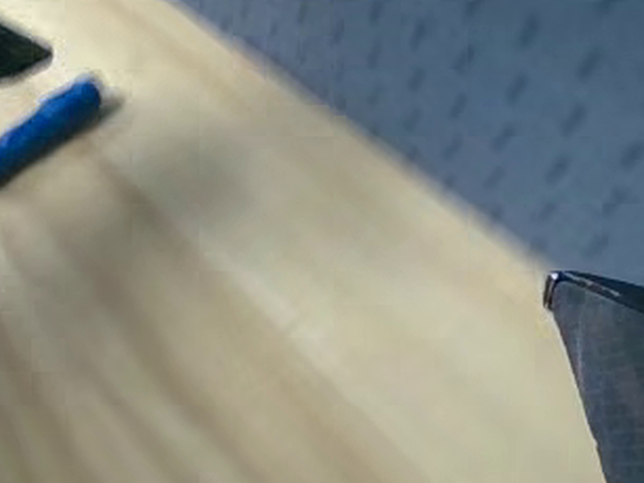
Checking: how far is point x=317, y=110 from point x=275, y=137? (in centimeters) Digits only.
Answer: 2.8
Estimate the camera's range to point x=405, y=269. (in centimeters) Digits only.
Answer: 36.2
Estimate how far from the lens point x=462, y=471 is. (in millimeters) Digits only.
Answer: 310
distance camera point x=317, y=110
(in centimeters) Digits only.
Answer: 42.5
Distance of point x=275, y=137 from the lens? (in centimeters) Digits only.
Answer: 41.5
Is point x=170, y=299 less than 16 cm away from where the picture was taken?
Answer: No
